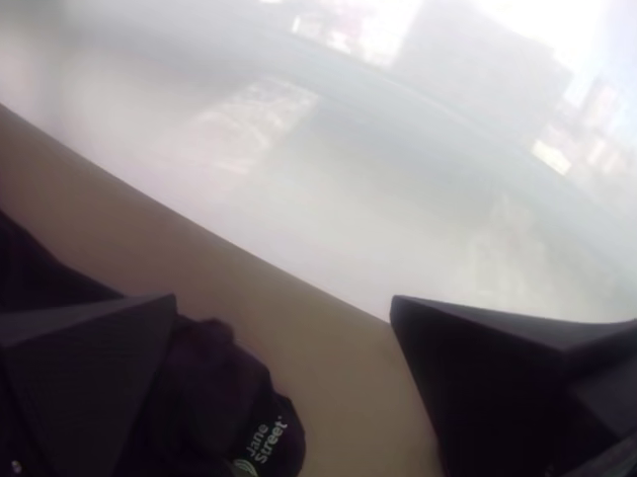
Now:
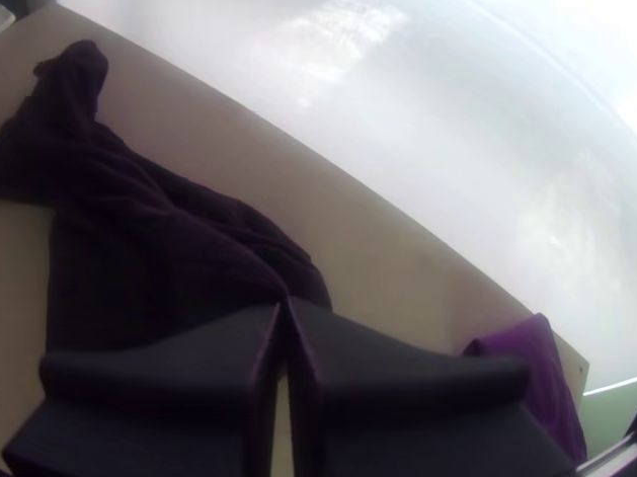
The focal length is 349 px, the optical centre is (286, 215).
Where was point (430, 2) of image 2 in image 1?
[340, 84]
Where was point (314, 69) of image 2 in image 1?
[227, 162]
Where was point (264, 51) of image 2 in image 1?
[177, 146]
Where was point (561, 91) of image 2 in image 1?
[474, 151]
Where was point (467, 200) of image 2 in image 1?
[391, 272]
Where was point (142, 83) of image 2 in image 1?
[58, 182]
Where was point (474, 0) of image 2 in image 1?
[383, 77]
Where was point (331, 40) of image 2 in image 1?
[243, 131]
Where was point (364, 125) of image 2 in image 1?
[280, 214]
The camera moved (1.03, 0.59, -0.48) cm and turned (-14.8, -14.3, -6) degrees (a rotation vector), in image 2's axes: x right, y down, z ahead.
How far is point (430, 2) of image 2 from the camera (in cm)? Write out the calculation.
Same point in image 1: (340, 84)
Lens distortion: too large to triangulate
Depth by eye: about 30.8 cm
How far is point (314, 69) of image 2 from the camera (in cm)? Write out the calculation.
Same point in image 1: (227, 162)
Lens distortion: too large to triangulate
Depth by eye: about 46.9 cm
